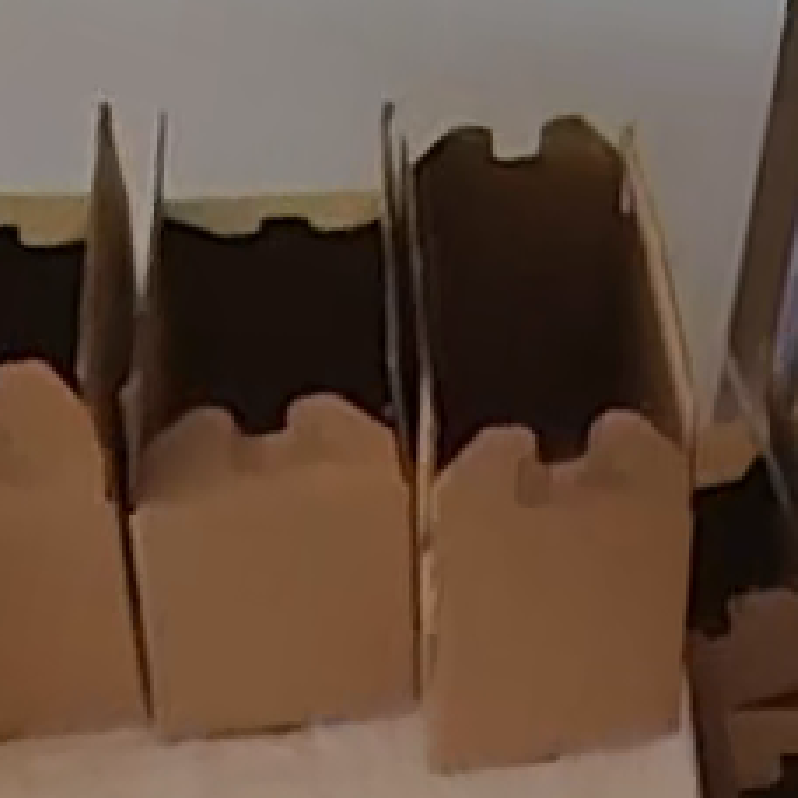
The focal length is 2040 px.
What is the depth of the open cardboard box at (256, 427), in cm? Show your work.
Edge pixels: (166, 120), (166, 734)
Real size ≈ 26.3 cm
Size in the image = 734 - 120 = 614 px
Distance = focal length · real size / size in the image = 2040 · 26.3 / 614 = 87.4 cm
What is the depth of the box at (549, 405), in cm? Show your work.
Edge pixels: (549, 121), (566, 756)
Real size ≈ 27.0 cm
Size in the image = √((566 - 549)² + (756 - 121)²) = 635 px
Distance = focal length · real size / size in the image = 2040 · 27.0 / 635 = 86.7 cm
